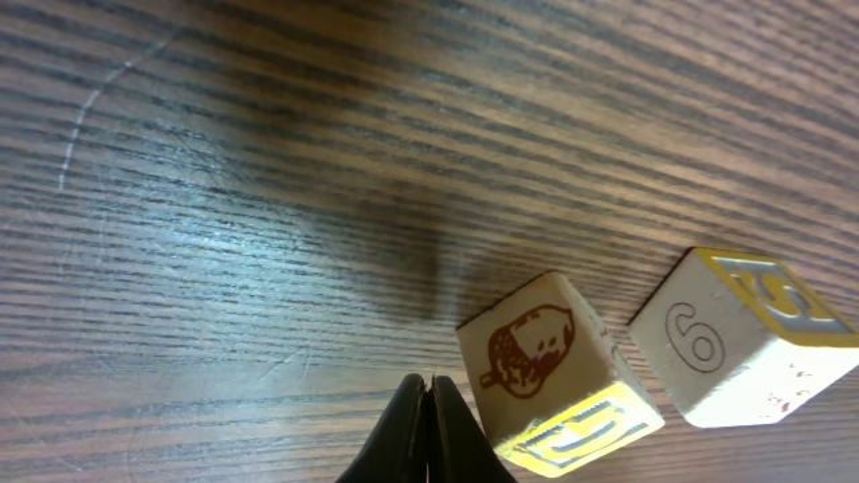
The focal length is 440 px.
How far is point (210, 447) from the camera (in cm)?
12.3
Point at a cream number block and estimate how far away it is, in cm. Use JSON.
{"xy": [746, 344], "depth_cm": 8.9}
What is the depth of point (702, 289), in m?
0.101
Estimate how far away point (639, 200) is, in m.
0.092
